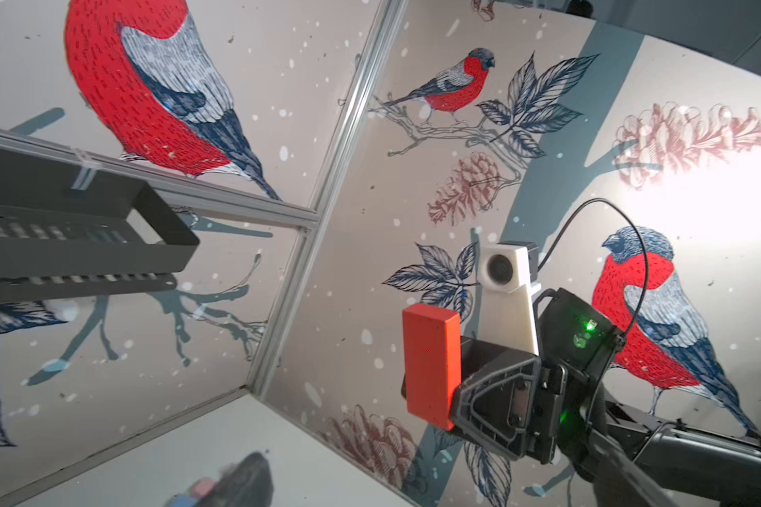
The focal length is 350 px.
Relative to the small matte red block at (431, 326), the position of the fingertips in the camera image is lower.
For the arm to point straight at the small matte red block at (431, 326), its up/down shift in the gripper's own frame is 2.0 centimetres down.
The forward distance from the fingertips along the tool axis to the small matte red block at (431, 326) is 8.9 centimetres.
